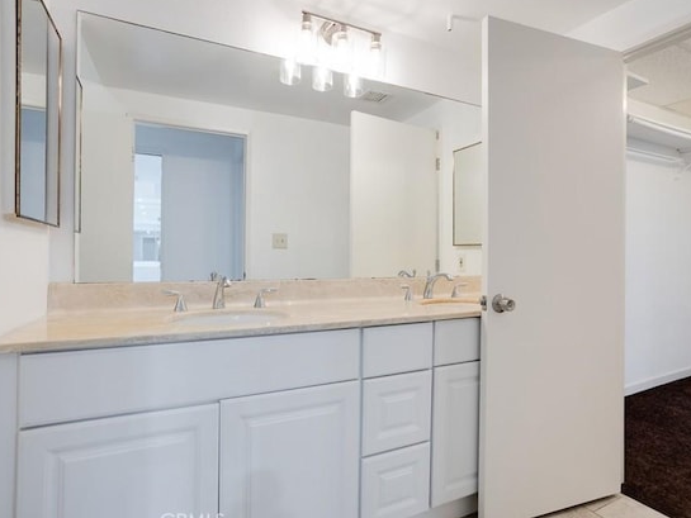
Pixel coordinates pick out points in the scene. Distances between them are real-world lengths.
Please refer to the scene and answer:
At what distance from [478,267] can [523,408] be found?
94 cm

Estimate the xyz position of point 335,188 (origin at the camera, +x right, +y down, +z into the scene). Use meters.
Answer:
(-0.05, -0.37, 1.92)

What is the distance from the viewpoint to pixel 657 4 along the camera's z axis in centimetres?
161

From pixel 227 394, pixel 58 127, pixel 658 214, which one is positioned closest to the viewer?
pixel 227 394

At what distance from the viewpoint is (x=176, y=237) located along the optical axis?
1.59 m

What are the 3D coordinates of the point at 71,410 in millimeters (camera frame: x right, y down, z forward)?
(-687, 383, 932)

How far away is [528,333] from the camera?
149cm

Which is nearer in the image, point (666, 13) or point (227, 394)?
point (227, 394)

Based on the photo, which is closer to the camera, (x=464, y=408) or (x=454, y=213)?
(x=464, y=408)

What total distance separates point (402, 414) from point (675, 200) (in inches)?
135

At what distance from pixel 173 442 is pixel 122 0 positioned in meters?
1.64

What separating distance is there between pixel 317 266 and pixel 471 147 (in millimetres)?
1183

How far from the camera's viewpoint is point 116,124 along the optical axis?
1.49m

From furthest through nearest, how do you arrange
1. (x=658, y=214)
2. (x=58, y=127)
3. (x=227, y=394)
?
(x=658, y=214), (x=58, y=127), (x=227, y=394)

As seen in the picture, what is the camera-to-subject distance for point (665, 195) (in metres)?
3.11

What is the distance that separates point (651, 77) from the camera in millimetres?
2424

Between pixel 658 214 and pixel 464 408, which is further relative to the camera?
pixel 658 214

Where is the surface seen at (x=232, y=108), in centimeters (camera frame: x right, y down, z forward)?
(-52, -69, 170)

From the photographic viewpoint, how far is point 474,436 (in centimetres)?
147

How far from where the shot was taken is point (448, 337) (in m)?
1.43

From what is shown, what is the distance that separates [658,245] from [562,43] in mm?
2433

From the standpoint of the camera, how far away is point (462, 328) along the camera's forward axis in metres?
1.45

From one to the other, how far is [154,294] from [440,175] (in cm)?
167
